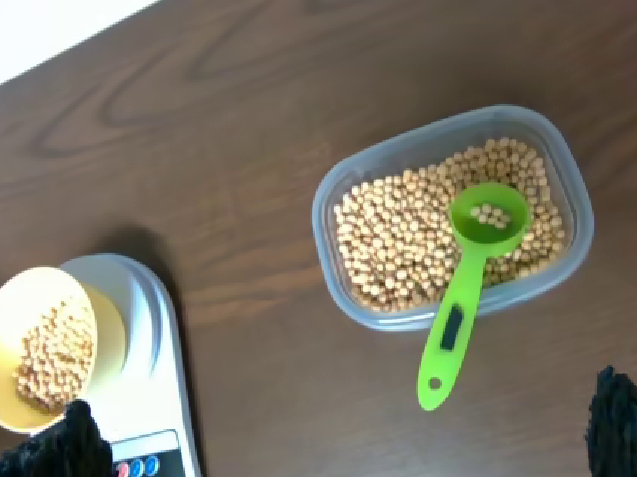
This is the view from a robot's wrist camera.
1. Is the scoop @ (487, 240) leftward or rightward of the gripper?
right
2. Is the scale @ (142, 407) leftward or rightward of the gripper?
left
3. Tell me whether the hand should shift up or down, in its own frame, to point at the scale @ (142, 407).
down
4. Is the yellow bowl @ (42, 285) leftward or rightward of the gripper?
left
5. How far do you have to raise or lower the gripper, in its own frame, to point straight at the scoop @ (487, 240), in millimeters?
36 down
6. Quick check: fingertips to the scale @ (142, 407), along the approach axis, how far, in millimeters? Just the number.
231
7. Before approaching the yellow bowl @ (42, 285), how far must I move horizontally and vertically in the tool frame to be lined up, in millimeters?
230 to the left, then 101 down
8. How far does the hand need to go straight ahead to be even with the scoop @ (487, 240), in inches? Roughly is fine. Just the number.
8
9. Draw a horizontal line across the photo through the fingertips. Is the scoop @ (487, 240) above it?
yes
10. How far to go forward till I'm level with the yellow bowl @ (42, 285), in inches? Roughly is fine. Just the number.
10
